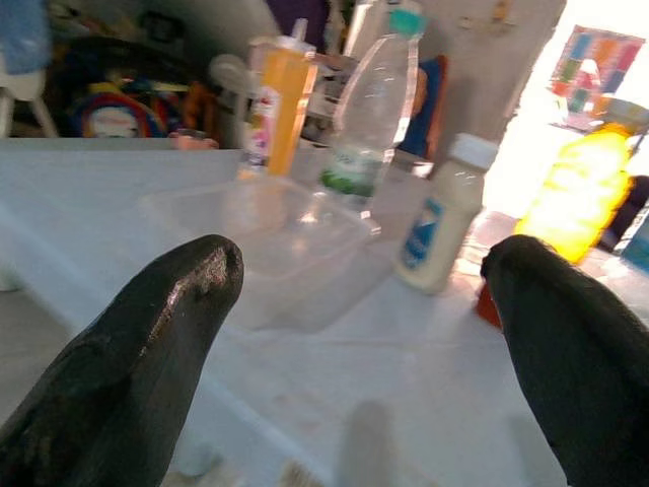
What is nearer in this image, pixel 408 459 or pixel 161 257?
pixel 161 257

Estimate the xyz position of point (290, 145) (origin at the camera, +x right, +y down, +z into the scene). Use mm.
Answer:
(-39, -108, 478)

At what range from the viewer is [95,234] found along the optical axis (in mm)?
310

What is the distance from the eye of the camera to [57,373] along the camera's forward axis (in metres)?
0.06

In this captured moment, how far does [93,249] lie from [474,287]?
35.0 cm

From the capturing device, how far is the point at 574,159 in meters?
0.31

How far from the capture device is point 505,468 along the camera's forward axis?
225 mm

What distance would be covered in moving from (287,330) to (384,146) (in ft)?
0.67

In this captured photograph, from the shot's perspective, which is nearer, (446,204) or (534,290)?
(534,290)

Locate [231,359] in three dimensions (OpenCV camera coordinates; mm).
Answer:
(-54, 70, 238)

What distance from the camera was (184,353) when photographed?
0.07 meters

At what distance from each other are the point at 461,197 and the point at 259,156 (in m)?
0.23

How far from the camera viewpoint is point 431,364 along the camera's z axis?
29.2 cm

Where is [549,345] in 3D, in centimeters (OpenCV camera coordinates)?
(4.2, 2.0, 7.7)

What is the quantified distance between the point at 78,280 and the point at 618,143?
38.8cm

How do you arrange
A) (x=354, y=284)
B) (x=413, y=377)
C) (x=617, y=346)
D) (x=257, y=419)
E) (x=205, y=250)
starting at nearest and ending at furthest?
(x=617, y=346)
(x=205, y=250)
(x=257, y=419)
(x=413, y=377)
(x=354, y=284)

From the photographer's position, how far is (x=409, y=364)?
0.28 meters

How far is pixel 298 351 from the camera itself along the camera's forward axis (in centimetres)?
26.1

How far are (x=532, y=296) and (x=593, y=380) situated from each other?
20 mm

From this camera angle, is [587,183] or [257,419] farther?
[587,183]

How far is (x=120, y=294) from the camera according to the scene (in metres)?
0.07

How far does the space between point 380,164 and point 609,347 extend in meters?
0.35

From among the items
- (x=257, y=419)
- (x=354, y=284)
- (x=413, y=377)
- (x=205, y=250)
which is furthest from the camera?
(x=354, y=284)
